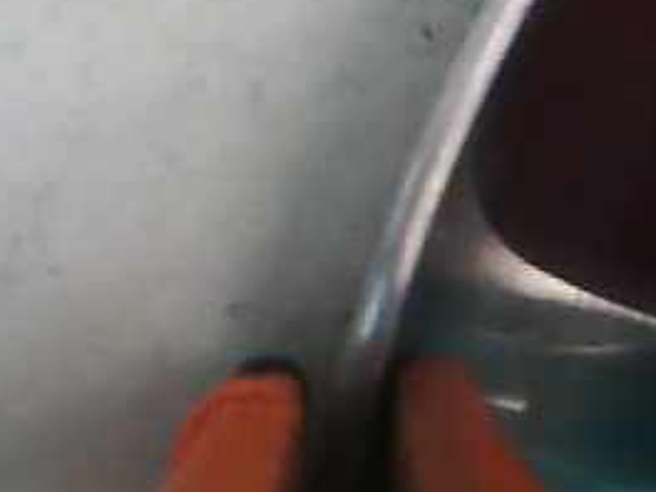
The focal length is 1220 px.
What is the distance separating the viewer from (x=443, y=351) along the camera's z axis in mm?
117

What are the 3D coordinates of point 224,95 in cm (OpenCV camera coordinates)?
(-1.0, -1.4, 11.2)

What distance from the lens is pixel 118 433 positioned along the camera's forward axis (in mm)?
117

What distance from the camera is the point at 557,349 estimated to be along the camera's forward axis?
4.76 inches

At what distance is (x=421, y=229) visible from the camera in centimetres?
11.3

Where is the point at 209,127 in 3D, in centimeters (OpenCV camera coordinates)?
(-1.1, -1.1, 11.3)

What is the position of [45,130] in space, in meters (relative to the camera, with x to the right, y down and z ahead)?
(-0.025, -0.010, 0.108)

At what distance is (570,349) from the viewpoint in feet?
0.398

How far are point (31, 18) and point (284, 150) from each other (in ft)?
0.086

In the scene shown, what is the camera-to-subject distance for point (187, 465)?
9.6 centimetres

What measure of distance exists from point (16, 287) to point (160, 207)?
0.047 ft

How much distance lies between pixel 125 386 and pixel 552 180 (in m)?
0.045

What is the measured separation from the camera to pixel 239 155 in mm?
114

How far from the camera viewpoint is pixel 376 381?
112 millimetres

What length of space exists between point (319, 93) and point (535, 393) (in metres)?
0.036

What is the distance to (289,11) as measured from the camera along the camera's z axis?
11.2 centimetres

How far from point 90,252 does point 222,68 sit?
0.067 feet
